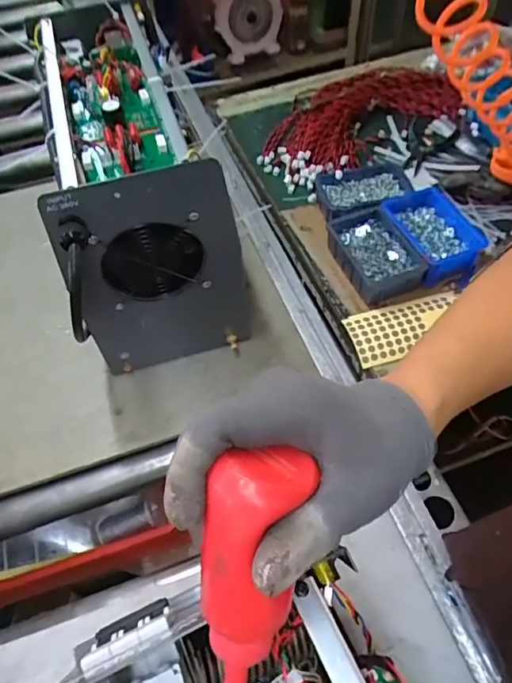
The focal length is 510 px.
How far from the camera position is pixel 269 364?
0.691m

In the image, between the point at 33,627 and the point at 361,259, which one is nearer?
the point at 33,627

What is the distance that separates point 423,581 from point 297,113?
0.883 meters

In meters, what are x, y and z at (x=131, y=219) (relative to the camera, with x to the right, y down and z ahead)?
(-0.126, -0.122, 0.509)

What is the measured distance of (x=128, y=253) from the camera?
0.541 m

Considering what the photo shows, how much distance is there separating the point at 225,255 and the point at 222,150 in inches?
20.46

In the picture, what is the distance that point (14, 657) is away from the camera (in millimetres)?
513

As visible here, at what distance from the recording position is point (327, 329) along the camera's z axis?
73.4 cm

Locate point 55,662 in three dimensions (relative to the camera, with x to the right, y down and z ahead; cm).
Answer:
(-20.2, 32.2, 50.8)

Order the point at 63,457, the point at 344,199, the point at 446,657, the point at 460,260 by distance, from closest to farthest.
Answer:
the point at 446,657, the point at 63,457, the point at 460,260, the point at 344,199

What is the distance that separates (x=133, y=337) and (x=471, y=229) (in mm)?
539

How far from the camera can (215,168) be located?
1.620 feet

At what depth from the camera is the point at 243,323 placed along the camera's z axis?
0.718m

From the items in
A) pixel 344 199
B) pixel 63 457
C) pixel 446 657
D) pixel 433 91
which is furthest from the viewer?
pixel 433 91

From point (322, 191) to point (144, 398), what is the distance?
44.9 centimetres

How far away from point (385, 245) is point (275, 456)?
59.4cm

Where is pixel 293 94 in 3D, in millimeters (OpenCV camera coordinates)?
(81, -528, 1082)

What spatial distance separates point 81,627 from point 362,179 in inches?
29.59

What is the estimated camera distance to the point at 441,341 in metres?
0.290

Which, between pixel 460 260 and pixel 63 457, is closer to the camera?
pixel 63 457

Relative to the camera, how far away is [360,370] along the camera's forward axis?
0.684 metres

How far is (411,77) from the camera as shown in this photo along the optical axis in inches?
43.87

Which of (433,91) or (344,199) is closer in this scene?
(344,199)
